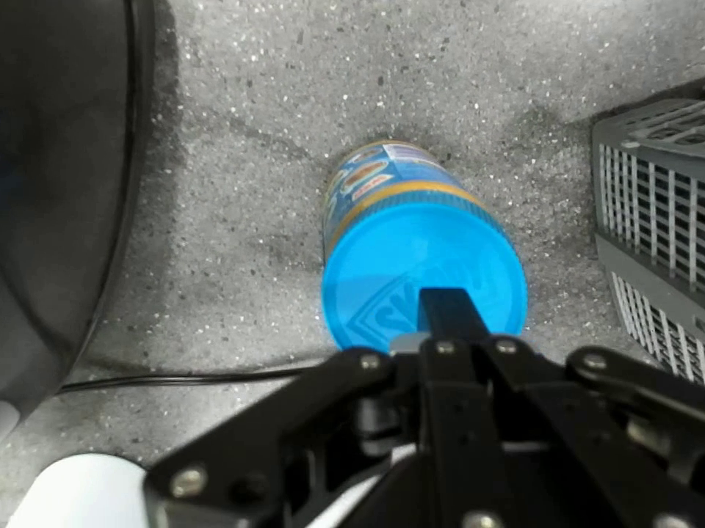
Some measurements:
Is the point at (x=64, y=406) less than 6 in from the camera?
No
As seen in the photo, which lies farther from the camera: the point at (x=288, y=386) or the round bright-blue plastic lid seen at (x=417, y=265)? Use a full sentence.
When the point at (x=288, y=386) and the round bright-blue plastic lid seen at (x=417, y=265) are compared by camera distance, the farther is the round bright-blue plastic lid seen at (x=417, y=265).
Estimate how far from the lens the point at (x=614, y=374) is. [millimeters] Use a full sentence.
The distance between the lens and the point at (x=614, y=374) is 116 mm.
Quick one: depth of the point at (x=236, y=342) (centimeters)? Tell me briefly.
The point at (x=236, y=342) is at a depth of 33.9 cm.
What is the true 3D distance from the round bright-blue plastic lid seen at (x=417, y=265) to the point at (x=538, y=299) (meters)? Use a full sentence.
The 3D distance between the round bright-blue plastic lid seen at (x=417, y=265) and the point at (x=538, y=299) comes to 0.186 m.
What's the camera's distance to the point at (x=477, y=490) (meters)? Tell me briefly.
The point at (x=477, y=490) is at a depth of 0.075 m.
